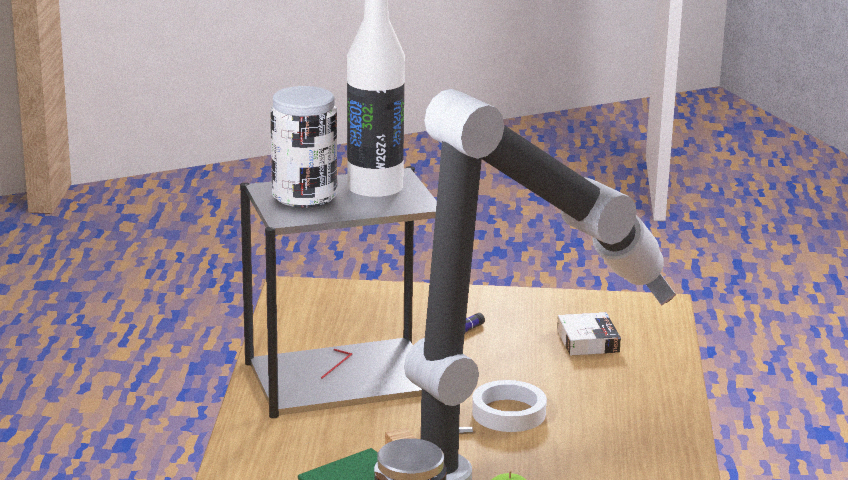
What distance is the jar at pixel column 303, row 146 from the camera at, in m? Return JSON.
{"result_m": 2.31}

Which sits in front relative to the camera, the box at pixel column 588, row 333 or the point at column 182, row 200? Return JSON.
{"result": "box at pixel column 588, row 333"}

Check: the point at column 409, row 341 nearer than 4 metres to camera? Return JSON.
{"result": true}

Quick sanity check: the point at column 641, row 348 more than 5.7 metres out from the camera? Return JSON.
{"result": false}

Assess if the point at column 659, row 63 is at a larger distance from the camera than the point at column 410, row 351. Return JSON.
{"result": true}

